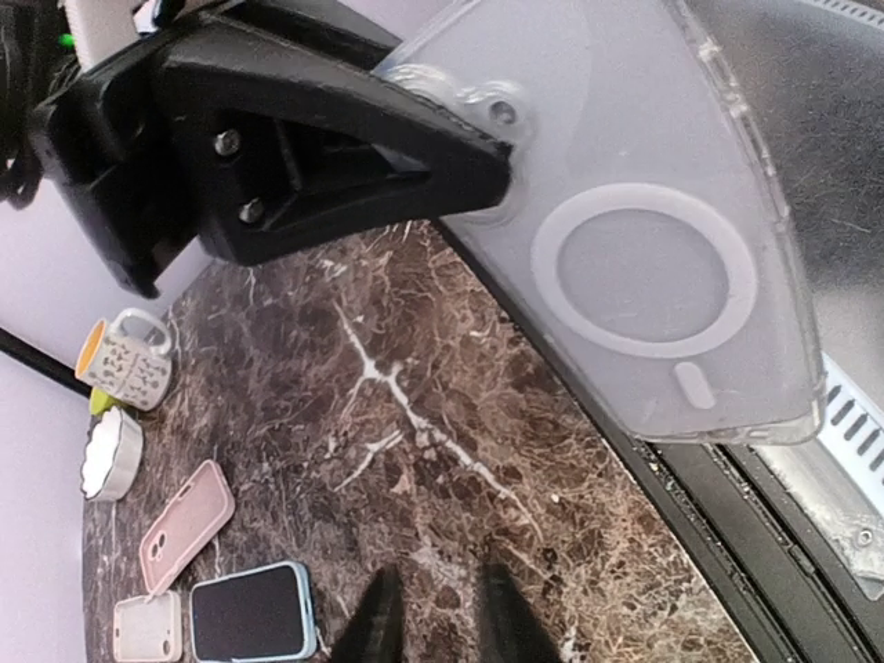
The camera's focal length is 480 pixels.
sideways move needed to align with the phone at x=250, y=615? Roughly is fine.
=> left 143 mm
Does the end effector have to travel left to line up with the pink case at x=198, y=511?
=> yep
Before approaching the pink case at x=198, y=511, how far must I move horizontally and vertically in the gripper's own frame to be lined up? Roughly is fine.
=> left 232 mm; down 237 mm
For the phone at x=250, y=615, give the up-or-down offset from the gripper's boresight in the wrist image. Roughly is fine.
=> down 237 mm
